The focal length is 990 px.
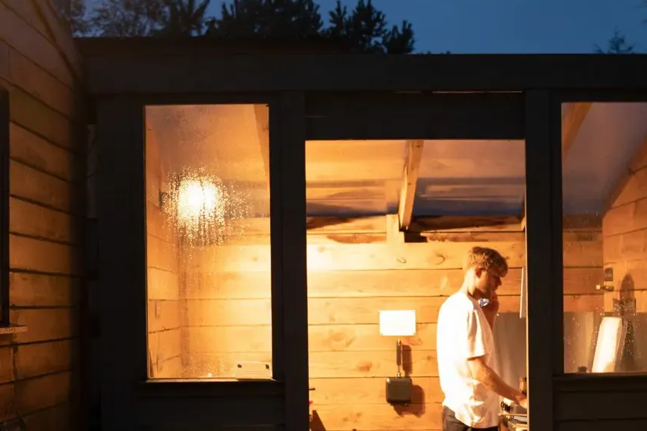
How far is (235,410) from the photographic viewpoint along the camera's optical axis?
4.63 metres

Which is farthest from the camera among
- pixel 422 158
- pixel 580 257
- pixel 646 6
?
pixel 422 158

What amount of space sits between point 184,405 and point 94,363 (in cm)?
47

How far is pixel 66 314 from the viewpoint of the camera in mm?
4428

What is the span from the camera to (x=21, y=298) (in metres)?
3.84

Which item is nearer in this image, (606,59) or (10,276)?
(10,276)

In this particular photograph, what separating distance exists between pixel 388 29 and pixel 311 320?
19794 mm

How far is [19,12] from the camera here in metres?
4.02

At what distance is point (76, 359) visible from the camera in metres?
4.54

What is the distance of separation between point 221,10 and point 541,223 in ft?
67.1

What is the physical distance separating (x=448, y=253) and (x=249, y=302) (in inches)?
92.9

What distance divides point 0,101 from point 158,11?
2097cm

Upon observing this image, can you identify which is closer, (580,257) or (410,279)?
(580,257)

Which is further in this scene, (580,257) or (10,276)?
(580,257)

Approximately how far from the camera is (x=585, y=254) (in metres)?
4.65

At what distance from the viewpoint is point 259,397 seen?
15.2 ft

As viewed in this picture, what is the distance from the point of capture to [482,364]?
518 centimetres

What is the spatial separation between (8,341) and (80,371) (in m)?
0.94

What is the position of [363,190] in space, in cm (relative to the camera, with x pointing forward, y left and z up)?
(645, -26, 16)

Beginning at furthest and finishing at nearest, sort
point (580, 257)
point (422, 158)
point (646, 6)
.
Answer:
point (422, 158) → point (580, 257) → point (646, 6)

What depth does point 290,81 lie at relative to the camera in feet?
15.5

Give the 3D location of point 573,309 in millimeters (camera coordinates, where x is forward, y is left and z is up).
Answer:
(4653, -1194, -450)

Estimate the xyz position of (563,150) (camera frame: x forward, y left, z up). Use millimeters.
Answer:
(4736, -1153, 311)
